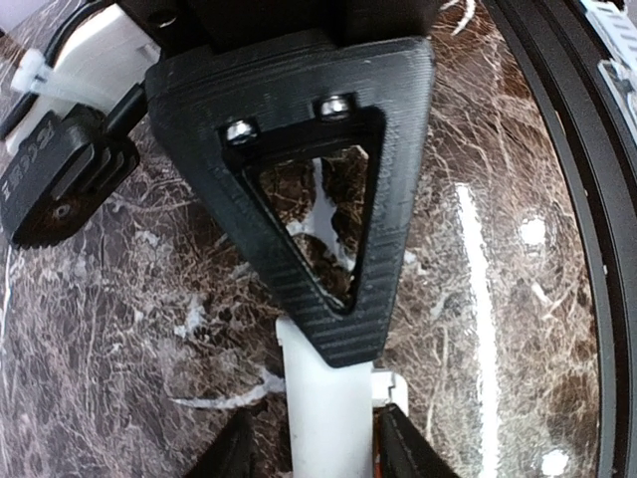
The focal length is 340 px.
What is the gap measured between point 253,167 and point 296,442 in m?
0.082

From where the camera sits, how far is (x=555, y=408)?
9.9 centimetres

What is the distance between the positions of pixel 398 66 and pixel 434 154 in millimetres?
81

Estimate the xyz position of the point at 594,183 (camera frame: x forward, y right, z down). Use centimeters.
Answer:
(11.8, 13.2, -2.6)

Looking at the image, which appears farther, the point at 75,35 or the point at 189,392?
the point at 189,392

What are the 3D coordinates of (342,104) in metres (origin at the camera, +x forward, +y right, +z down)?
(0.068, 0.007, -0.029)

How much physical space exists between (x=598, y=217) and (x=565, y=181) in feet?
0.075

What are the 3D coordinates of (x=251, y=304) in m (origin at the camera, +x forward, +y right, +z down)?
(0.134, -0.024, 0.026)

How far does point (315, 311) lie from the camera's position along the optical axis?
82 millimetres

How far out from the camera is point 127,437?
0.416 ft

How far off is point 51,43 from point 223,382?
134 mm

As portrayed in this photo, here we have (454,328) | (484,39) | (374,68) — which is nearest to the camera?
(374,68)

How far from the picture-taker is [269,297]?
0.133m

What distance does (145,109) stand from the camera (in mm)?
92

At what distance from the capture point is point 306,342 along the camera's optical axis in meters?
0.090

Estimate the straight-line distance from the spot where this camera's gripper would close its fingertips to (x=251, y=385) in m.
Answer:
0.041

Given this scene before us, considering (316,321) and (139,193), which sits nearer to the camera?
(316,321)

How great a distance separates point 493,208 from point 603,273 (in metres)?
0.060

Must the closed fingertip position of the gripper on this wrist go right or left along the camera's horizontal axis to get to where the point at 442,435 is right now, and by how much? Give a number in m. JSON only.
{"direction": "right", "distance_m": 0.047}

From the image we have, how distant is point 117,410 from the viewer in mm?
131

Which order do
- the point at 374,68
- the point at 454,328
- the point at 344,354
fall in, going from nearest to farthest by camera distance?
the point at 374,68 < the point at 344,354 < the point at 454,328

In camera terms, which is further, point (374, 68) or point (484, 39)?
point (484, 39)

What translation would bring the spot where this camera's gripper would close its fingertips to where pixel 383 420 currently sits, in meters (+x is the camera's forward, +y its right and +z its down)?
(-0.007, 0.018, -0.004)

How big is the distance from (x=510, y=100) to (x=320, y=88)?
0.124 metres

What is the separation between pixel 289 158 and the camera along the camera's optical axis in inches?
3.71

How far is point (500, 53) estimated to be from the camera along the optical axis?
14.5 centimetres

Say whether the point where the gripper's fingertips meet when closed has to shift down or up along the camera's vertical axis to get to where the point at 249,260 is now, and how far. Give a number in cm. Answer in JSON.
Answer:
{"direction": "up", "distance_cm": 4.9}
